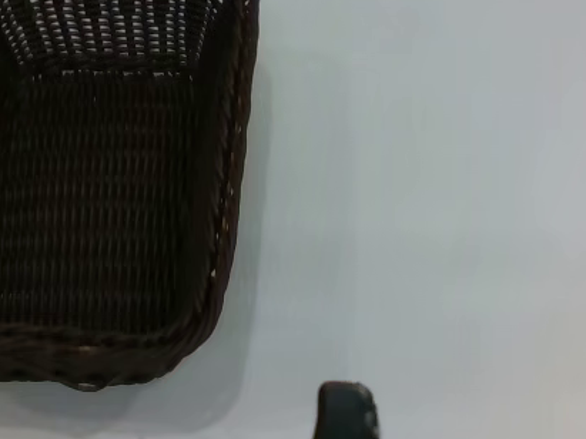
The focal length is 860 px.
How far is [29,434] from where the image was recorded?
0.467m

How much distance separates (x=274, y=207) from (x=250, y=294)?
2.43 inches

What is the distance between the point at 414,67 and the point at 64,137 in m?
0.241

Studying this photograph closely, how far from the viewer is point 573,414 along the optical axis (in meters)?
0.476

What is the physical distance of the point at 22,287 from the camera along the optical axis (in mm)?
492

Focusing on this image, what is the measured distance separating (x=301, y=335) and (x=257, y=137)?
14.3 cm

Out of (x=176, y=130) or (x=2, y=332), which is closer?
(x=2, y=332)

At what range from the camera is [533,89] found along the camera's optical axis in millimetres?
594

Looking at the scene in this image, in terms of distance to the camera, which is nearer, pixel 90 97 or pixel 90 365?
pixel 90 365

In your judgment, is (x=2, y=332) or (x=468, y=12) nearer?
(x=2, y=332)

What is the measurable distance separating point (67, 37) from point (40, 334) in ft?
0.795

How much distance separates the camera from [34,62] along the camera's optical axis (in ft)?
1.887

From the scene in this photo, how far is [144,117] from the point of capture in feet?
1.839

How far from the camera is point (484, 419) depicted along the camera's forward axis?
47.3 centimetres

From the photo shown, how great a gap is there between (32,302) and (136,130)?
133 millimetres

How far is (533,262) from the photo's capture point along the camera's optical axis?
52.4cm

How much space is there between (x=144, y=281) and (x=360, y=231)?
0.135 metres

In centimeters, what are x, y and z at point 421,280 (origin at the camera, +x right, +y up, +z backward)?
(7.5, -3.6, -51.6)

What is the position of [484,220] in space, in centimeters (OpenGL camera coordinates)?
(11.7, 0.0, -53.9)

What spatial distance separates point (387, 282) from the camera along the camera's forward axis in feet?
1.689

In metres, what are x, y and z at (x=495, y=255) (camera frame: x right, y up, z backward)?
(0.121, -0.022, -0.526)
